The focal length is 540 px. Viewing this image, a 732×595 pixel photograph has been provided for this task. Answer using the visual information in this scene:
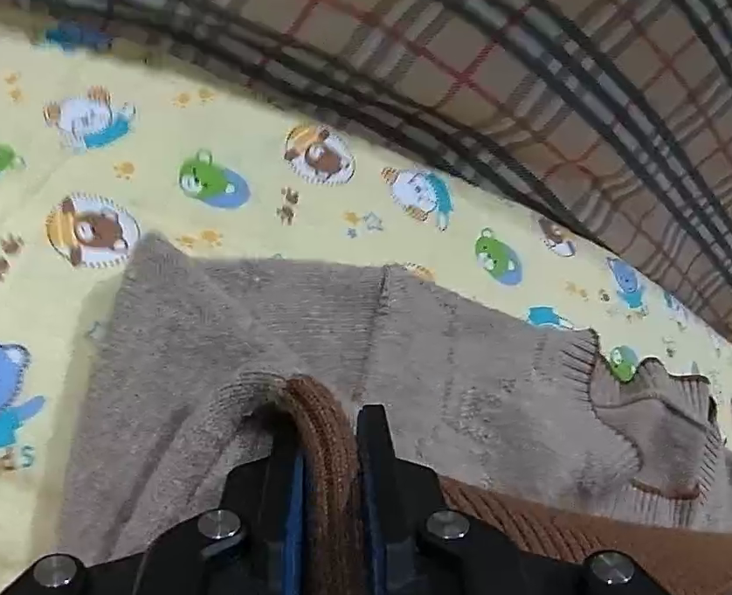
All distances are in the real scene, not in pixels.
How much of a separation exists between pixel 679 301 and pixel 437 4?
0.256 m

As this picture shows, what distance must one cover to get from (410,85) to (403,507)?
0.198 metres

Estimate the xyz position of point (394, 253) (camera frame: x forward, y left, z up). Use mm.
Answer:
(215, -11, 17)

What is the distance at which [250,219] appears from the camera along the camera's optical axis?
0.618ft

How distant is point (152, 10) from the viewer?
0.643 ft

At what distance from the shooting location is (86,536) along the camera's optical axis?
107 mm

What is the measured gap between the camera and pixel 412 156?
248 millimetres

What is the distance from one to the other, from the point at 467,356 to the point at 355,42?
0.139m

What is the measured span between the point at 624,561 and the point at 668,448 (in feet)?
0.636

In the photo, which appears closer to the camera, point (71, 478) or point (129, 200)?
point (71, 478)

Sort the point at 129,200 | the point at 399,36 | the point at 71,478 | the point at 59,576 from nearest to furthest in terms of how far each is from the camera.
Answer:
the point at 59,576, the point at 71,478, the point at 129,200, the point at 399,36

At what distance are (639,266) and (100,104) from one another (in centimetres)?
31.8

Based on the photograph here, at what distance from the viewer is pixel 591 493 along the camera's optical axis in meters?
0.191

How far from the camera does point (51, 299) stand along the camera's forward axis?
13.8cm

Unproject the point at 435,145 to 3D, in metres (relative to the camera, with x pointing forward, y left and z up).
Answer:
(0.258, -0.035, 0.075)

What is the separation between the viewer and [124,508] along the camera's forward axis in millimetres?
112

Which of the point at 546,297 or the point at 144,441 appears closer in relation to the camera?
the point at 144,441

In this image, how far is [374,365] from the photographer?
0.176 m

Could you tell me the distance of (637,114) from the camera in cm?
24.5

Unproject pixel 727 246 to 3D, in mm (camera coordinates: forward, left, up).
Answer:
(314, -253, 33)

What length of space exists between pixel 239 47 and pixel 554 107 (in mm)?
152

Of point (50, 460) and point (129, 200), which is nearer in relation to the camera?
point (50, 460)

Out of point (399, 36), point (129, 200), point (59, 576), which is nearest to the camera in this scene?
point (59, 576)
